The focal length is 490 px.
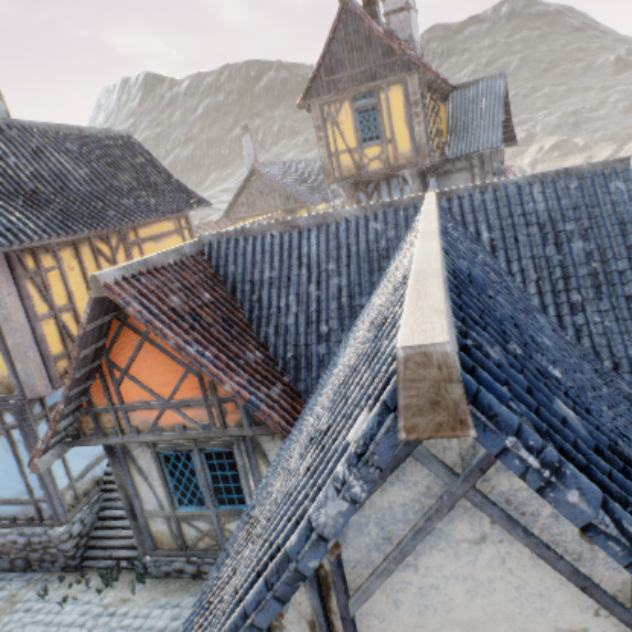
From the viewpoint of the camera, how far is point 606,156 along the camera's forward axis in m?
67.2

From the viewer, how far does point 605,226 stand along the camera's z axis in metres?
7.59

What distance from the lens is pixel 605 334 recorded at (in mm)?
6978

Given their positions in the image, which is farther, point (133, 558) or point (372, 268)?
point (133, 558)

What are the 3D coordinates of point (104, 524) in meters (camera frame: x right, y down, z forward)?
(-4.82, 4.75, 11.15)

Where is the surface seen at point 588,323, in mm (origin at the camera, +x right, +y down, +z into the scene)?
(3999, 105, 7138)

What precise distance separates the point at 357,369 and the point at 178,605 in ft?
28.3

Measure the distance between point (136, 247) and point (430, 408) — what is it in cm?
1317

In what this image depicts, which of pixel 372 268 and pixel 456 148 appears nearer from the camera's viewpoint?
pixel 372 268

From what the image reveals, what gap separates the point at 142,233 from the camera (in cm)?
1375

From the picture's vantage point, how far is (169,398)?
26.6 feet

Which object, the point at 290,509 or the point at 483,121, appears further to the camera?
the point at 483,121

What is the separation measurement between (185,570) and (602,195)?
403 inches

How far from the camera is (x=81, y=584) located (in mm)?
10260

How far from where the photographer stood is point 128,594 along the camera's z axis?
9.70 m

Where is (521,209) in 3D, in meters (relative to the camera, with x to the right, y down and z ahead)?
(3.40, -1.77, 8.05)

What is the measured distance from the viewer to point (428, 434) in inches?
61.6

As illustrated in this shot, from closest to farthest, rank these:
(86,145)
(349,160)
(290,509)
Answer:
(290,509)
(86,145)
(349,160)

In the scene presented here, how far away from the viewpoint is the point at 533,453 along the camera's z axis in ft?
5.10

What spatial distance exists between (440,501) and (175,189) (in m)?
15.8

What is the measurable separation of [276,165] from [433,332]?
32223 millimetres

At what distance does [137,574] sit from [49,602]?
1802 millimetres

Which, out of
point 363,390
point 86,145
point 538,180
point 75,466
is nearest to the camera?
point 363,390
